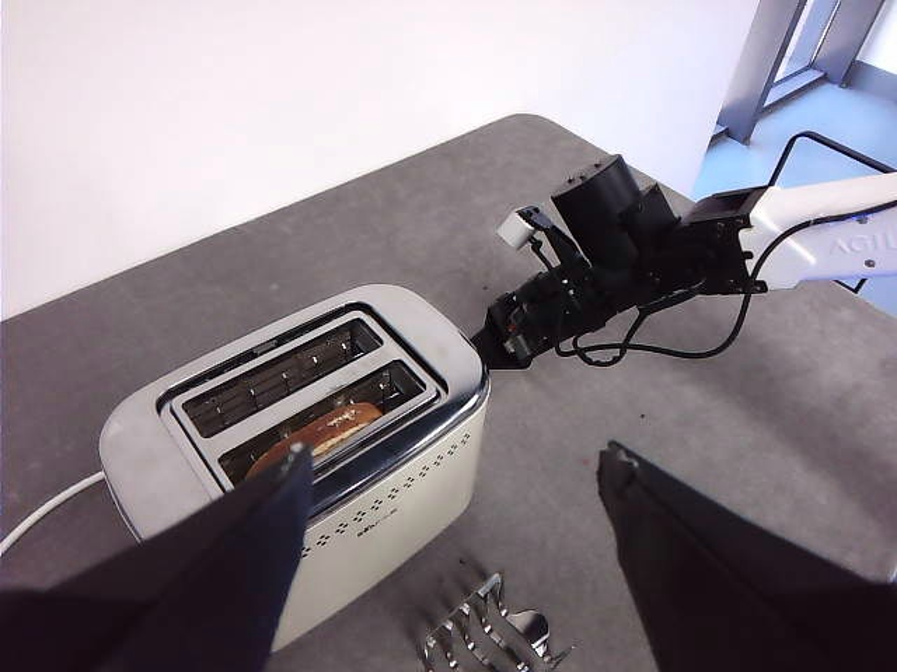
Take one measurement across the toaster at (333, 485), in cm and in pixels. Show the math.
Actual size ≈ 22.0 cm
Edge pixels: (236, 340), (390, 571)
Apparent size = √((390 − 236)² + (571 − 340)²) = 278 px
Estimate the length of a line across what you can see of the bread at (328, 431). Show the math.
Actual size ≈ 9.5 cm
Edge pixels: (250, 475), (374, 406)
Apparent size = √((374 − 250)² + (475 − 406)²) = 142 px
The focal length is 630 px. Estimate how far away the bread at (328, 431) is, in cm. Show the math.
Depth = focal length × actual size / apparent size = 630 × 9.5 / 142 = 42.1 cm
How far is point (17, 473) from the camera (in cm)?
58.9
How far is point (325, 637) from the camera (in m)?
0.509
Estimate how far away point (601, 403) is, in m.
0.690
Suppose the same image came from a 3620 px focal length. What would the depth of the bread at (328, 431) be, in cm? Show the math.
Depth = focal length × actual size / apparent size = 3620 × 9.5 / 142 = 242.2 cm
